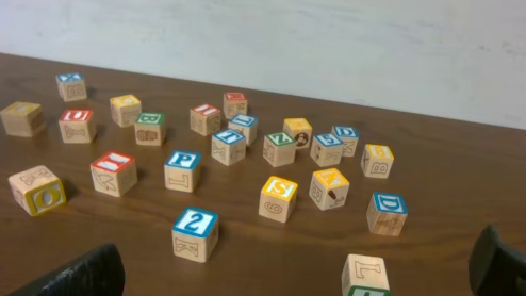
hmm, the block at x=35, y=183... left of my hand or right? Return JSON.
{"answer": "left"}
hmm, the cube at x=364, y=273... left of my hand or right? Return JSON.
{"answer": "right"}
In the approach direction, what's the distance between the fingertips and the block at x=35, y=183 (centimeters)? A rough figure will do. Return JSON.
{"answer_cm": 19}
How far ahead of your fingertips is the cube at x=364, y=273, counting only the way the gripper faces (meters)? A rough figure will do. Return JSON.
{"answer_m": 0.13}
